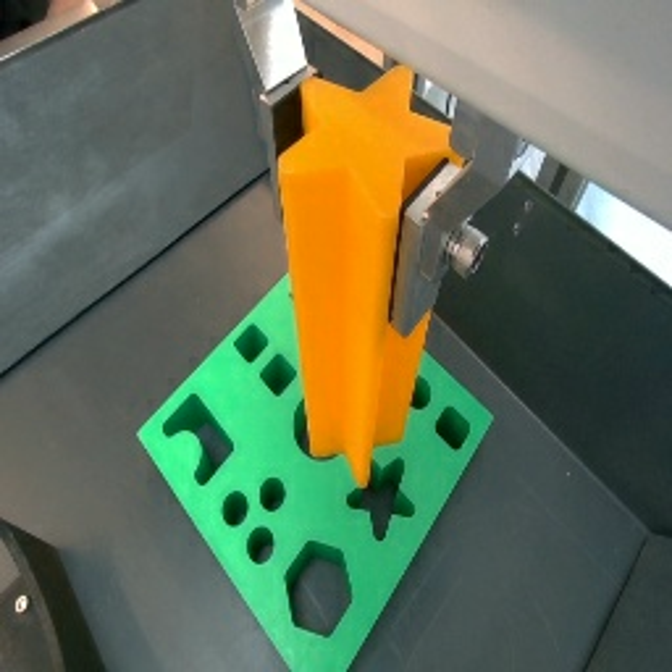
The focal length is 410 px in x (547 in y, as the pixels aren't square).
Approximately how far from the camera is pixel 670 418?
0.325m

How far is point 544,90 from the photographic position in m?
0.065

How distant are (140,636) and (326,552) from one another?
0.166m

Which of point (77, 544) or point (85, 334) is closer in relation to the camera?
point (77, 544)

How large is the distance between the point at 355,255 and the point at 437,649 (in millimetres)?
311

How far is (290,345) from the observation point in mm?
403

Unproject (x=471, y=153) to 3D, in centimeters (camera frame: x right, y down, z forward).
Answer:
(3.4, -3.3, 9.7)

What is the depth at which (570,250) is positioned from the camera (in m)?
0.332

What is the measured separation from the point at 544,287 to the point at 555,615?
213 millimetres

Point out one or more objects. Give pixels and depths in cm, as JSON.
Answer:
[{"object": "orange prism", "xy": [355, 276], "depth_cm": 13.2}]

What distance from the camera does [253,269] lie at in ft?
1.668

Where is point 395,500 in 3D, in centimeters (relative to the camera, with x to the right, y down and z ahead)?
(5.9, 10.9, 36.3)

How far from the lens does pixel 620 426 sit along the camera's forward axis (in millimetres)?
359

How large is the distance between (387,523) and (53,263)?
42.4cm

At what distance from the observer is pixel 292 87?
13.0cm

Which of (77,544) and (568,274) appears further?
(77,544)

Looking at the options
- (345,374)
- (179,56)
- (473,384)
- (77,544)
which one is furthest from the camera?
(179,56)

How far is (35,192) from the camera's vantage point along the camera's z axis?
0.453 meters
